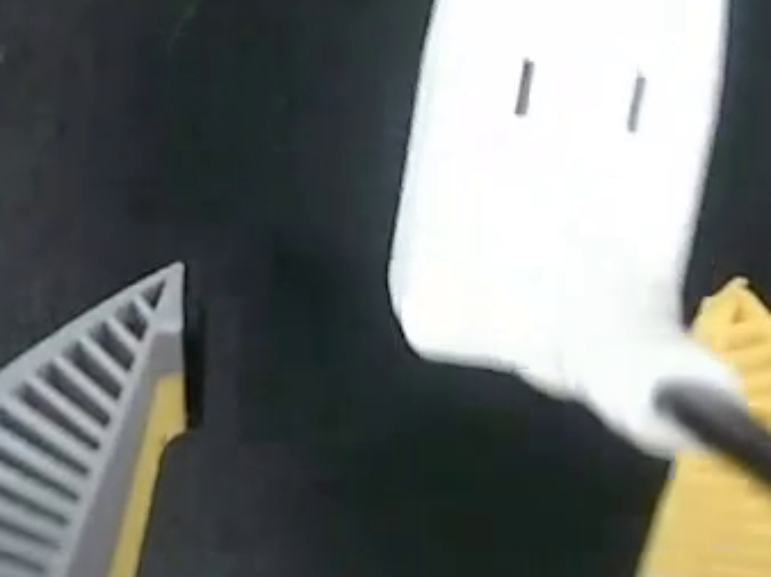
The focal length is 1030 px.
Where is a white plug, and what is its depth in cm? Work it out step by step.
Location: (575, 42)
Endpoints: (408, 157), (707, 150)
Apparent size = sqrt((707 - 408)^2 + (157 - 150)^2) = 299 px
Actual size ≈ 3.0 cm
Distance from the camera = focal length * actual size / apparent size = 1030 * 3.0 / 299 = 10.3 cm
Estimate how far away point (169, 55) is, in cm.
13.3
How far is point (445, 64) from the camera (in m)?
0.110
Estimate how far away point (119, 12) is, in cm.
13.3
